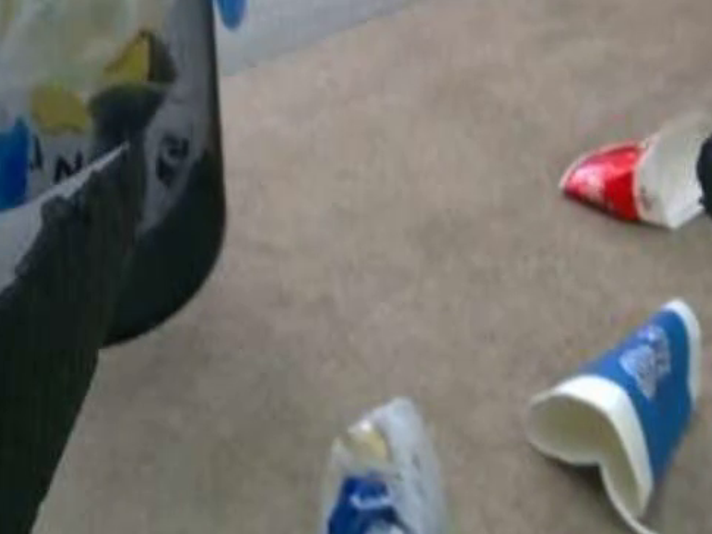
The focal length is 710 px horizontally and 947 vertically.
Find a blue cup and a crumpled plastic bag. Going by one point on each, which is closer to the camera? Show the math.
Blue cup: pixel (624, 393), depth: about 42.6 cm
Crumpled plastic bag: pixel (389, 524), depth: about 36.8 cm
Compare the depths: 36.8 < 42.6
Closer: crumpled plastic bag
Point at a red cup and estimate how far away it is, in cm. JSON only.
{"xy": [630, 176], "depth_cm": 66.9}
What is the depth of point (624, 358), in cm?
44.5
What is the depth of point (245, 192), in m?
0.777
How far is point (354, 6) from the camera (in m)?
1.275
